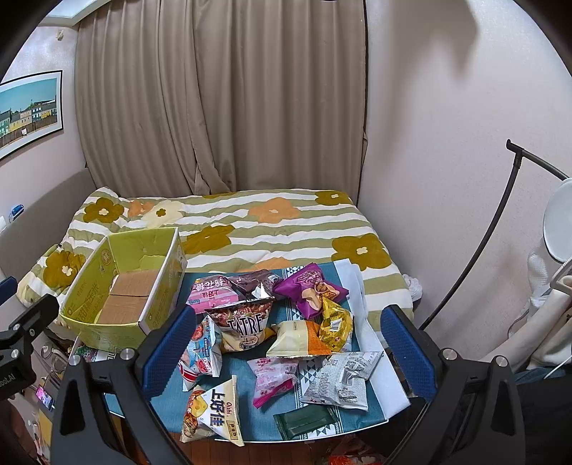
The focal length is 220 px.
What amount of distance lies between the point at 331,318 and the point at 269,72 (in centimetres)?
133.4

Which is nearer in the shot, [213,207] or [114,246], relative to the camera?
[114,246]

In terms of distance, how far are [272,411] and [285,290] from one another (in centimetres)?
22.0

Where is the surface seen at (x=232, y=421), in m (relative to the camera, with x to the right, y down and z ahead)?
(-0.067, 0.220, 0.202)

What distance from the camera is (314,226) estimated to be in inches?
38.73

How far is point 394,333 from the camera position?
0.318 ft

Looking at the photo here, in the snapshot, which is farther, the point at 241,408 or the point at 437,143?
the point at 437,143

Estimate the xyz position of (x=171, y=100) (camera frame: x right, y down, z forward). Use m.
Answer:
(-0.703, -0.890, 1.001)

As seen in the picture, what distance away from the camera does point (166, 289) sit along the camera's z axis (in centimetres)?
37.6

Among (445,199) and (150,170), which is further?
(150,170)

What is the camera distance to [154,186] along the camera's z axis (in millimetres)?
1297

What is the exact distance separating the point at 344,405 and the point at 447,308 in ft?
2.01

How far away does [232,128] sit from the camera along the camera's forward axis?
1.20m

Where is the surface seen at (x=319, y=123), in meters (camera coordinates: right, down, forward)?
(0.215, -0.774, 1.241)

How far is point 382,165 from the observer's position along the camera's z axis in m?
1.06

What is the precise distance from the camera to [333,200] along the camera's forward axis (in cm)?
120.0

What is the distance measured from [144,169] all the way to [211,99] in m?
0.65

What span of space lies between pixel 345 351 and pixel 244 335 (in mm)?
173

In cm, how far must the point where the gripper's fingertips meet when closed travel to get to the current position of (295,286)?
27.4

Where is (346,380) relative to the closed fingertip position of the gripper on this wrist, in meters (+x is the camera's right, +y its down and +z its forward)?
(0.083, 0.152, 0.126)

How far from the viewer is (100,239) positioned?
2.669ft

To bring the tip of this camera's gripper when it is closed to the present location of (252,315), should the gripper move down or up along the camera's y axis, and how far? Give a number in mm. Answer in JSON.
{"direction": "down", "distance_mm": 73}

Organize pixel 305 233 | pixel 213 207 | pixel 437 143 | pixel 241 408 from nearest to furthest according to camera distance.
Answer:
pixel 241 408, pixel 437 143, pixel 305 233, pixel 213 207

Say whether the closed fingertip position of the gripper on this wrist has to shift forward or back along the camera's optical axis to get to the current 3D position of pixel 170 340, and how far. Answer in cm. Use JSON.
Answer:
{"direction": "back", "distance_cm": 4.7}

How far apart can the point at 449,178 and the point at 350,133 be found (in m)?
0.81

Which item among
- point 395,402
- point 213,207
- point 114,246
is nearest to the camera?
point 395,402

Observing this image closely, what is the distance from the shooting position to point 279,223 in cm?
100.7
